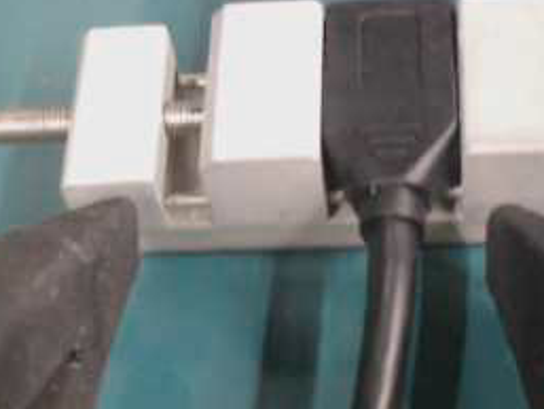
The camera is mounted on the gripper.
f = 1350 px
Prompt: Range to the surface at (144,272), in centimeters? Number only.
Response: 17.2

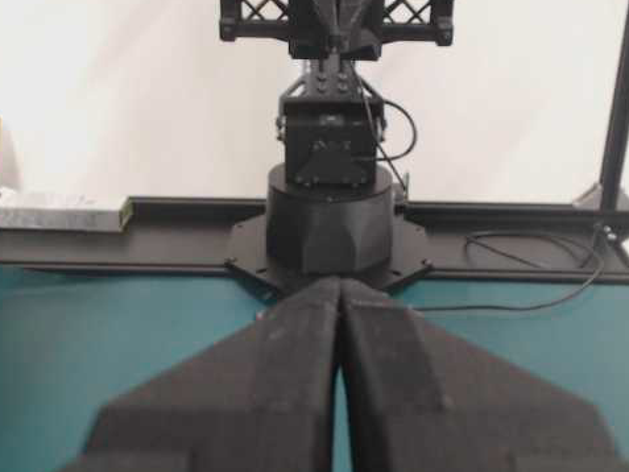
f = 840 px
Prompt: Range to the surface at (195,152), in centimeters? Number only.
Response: 105.6

